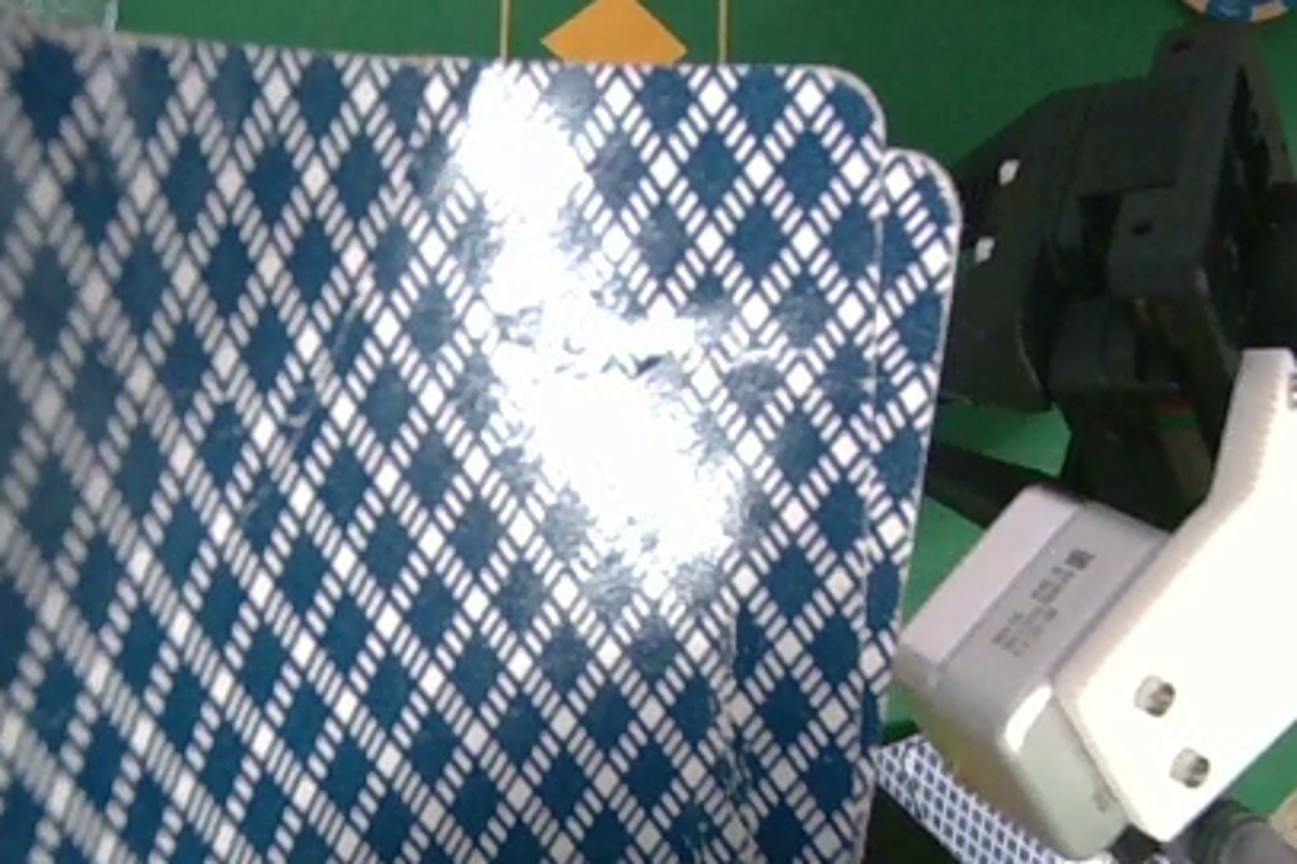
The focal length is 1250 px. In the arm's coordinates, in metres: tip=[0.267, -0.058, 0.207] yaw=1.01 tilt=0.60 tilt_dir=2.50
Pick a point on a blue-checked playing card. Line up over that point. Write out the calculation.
Blue-checked playing card: pixel (132, 546)
Going straight down, the gripper lands at: (489, 766)
Gap right in the image ~ -0.016 m
Gap up in the image ~ 0.018 m
Image right, in the arm's axes = (cos(yaw), sin(yaw)) = (cos(1.01), sin(1.01)) = (0.532, 0.847)
Image up, in the arm's axes = (-sin(yaw), cos(yaw)) = (-0.847, 0.532)
Move = gap right * image right + gap up * image up = -0.016 * (0.532, 0.847) + 0.018 * (-0.847, 0.532) = (-0.024, -0.004) m
Goal = tip + move = (0.267, -0.058) + (-0.024, -0.004) = (0.243, -0.062) m
Length of the move = sqrt((-0.024)**2 + (-0.004)**2) = 0.024 m
Lined up already (within 0.02 m)? 0.024 >= 0.02, so no
